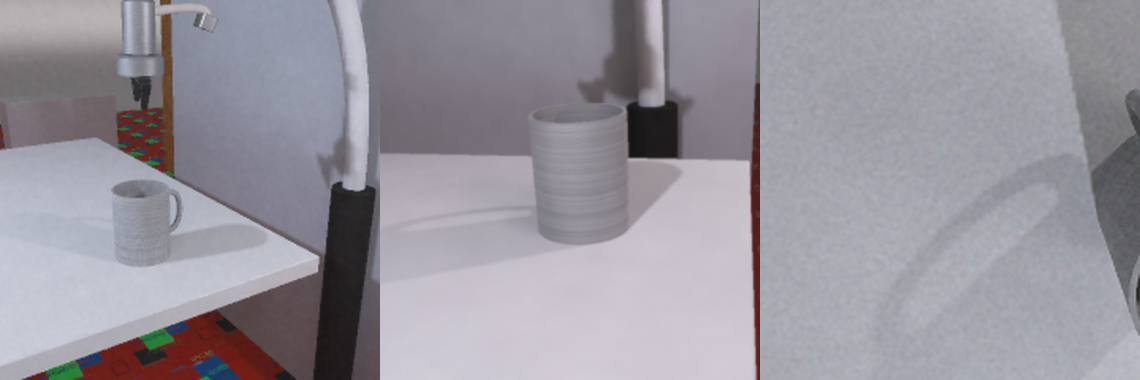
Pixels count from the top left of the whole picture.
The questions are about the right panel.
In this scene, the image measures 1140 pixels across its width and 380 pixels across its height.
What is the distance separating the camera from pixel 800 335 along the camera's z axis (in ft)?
1.317

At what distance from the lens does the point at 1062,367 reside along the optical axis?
39.2cm

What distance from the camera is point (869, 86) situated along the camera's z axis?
34.2 centimetres

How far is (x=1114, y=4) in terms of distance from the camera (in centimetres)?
31.6

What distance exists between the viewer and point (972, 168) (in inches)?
13.90
